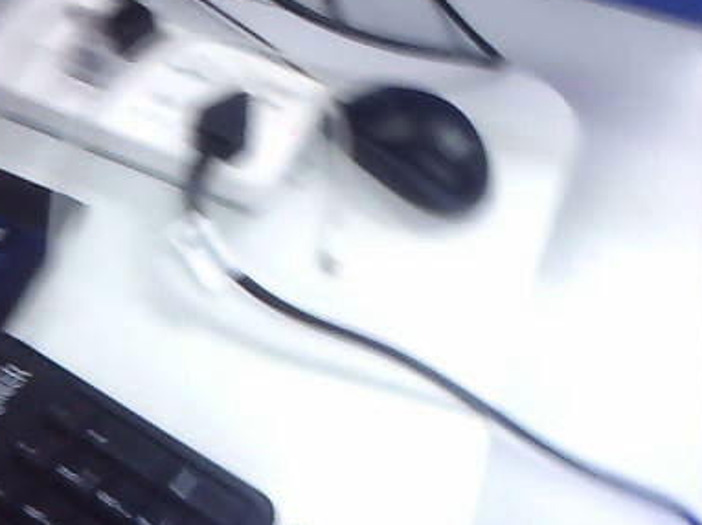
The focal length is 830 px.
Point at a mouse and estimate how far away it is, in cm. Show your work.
Pixel: (408, 147)
Edges: (351, 95), (485, 194)
Apparent size = √((485 − 351)² + (194 − 95)²) = 167 px
Actual size ≈ 10.1 cm
Depth = focal length × actual size ÷ apparent size = 830 × 10.1 ÷ 167 = 50.2 cm
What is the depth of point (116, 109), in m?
0.464
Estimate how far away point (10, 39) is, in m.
0.485
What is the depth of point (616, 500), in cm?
44.4
